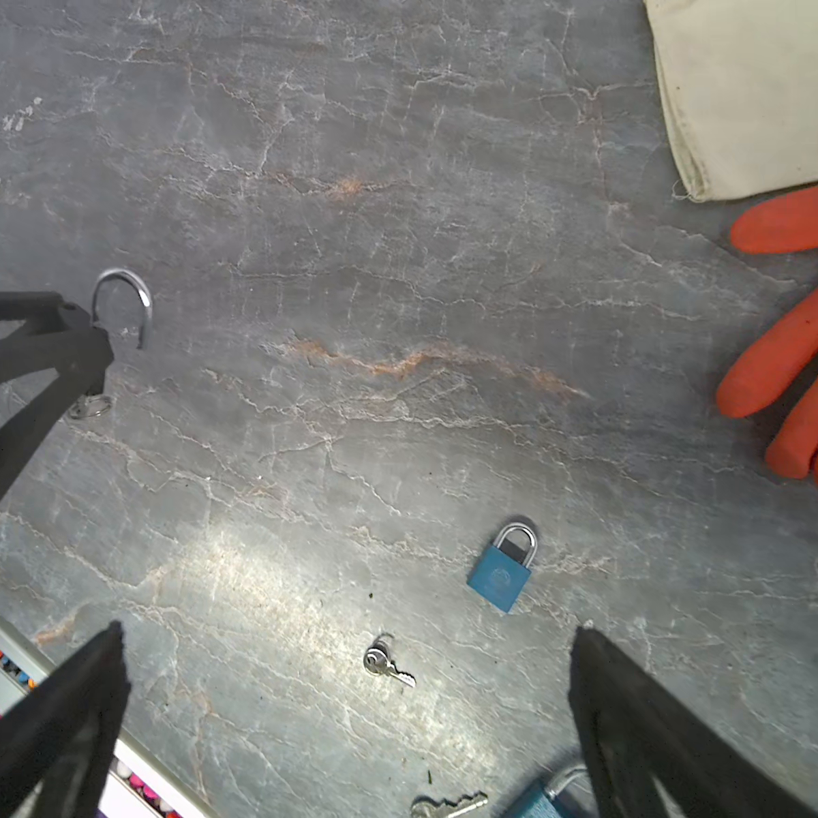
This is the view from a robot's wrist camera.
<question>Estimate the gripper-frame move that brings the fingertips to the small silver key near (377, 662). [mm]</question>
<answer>20 millimetres right, 153 millimetres down and 104 millimetres forward</answer>
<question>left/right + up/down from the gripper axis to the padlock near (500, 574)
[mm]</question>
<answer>83 millimetres right and 101 millimetres down</answer>
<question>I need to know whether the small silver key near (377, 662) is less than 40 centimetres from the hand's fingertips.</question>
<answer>yes</answer>
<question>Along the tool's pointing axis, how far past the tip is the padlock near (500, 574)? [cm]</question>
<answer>11.3 centimetres</answer>
